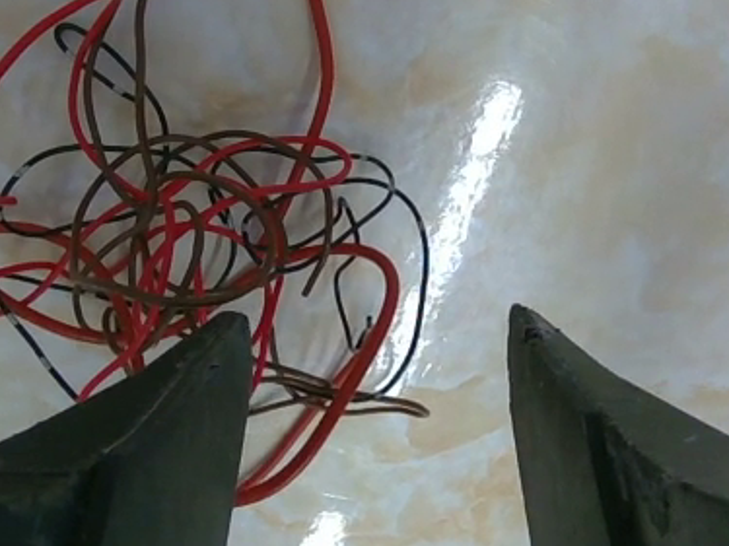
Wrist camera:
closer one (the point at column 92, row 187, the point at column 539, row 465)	point at column 539, row 465
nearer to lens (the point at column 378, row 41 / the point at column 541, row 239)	point at column 378, row 41
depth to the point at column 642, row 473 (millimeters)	74
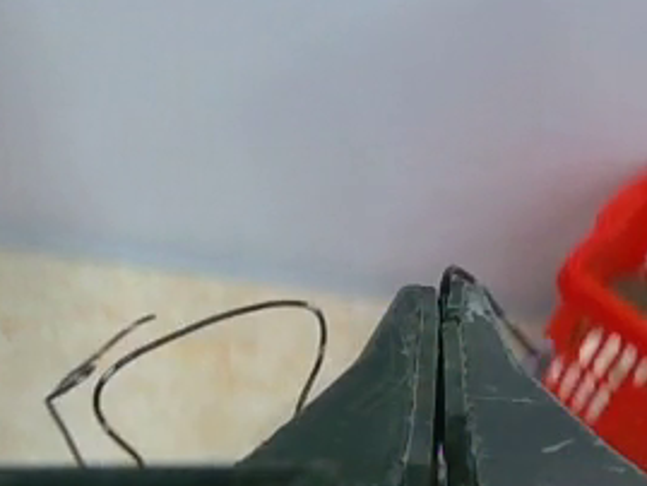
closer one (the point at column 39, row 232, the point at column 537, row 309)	point at column 39, row 232
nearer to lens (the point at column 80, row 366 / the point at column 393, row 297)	point at column 80, row 366
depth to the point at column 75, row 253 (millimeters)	910
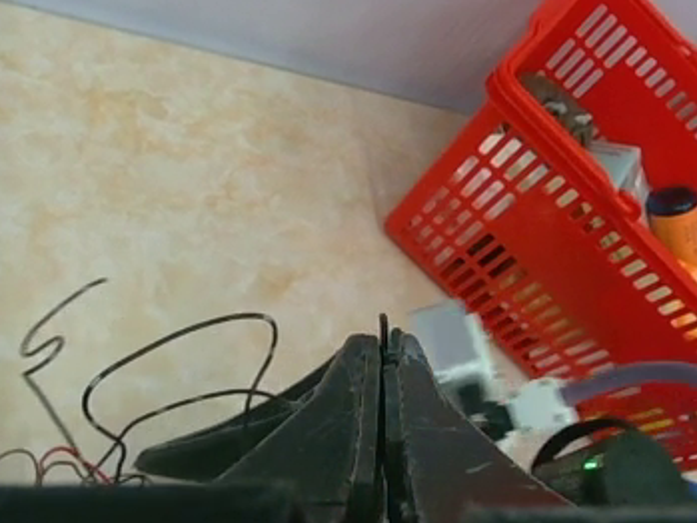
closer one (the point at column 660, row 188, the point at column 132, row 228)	point at column 132, row 228
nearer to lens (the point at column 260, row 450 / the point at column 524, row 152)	point at column 260, row 450
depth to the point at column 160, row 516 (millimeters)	34
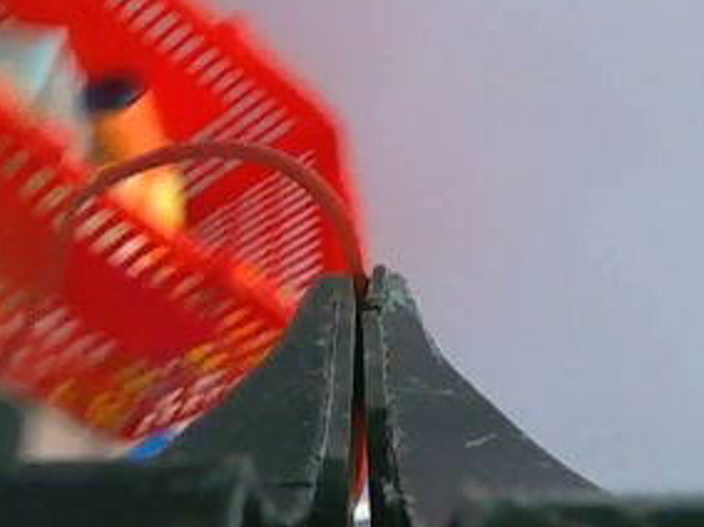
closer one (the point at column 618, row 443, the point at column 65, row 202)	point at column 65, row 202
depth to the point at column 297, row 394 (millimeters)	97
